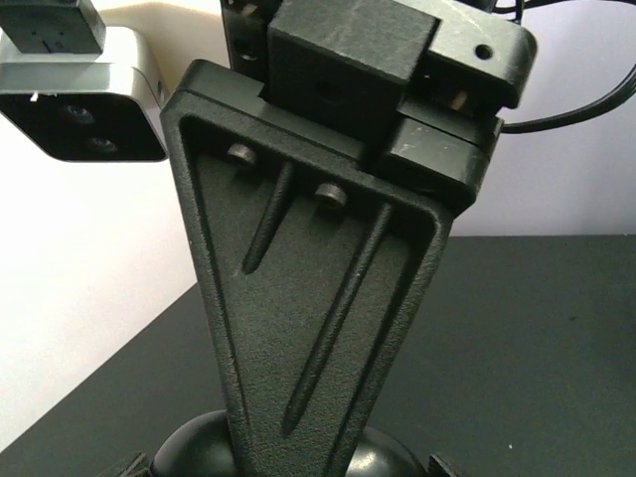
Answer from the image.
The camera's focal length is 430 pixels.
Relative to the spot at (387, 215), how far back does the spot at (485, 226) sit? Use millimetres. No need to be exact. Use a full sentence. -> The depth of the spot at (485, 226) minus the depth of the spot at (387, 215) comes out to 654 mm.
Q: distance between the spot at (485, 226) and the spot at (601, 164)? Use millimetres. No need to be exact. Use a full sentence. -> The 3D distance between the spot at (485, 226) and the spot at (601, 164) comes to 185 mm.
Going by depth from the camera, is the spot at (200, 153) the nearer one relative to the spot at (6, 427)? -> yep
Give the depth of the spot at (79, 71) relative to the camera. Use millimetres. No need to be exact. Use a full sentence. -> From the lens, the spot at (79, 71) is about 111 mm away.
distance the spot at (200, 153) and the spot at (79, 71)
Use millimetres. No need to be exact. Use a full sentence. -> The distance of the spot at (200, 153) from the spot at (79, 71) is about 46 mm.
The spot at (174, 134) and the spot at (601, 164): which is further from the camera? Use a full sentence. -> For the spot at (174, 134) versus the spot at (601, 164), the deeper object is the spot at (601, 164).
